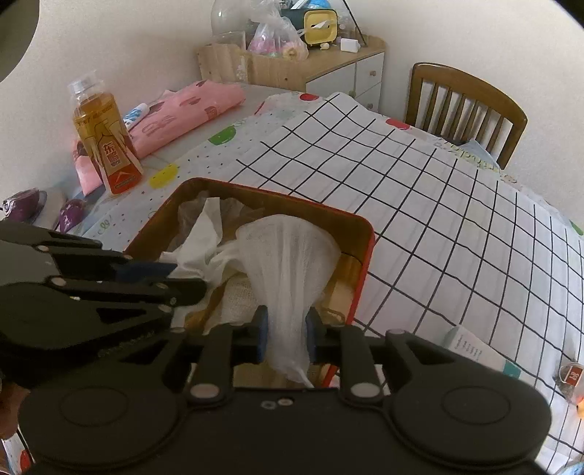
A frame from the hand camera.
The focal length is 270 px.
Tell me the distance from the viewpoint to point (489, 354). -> Approximately 167mm.
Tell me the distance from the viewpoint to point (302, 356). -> Approximately 127mm.
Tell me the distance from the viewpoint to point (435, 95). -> Approximately 776mm.
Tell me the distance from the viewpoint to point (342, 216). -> Approximately 210mm.
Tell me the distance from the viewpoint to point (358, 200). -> Approximately 306mm.
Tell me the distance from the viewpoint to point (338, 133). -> Approximately 389mm.
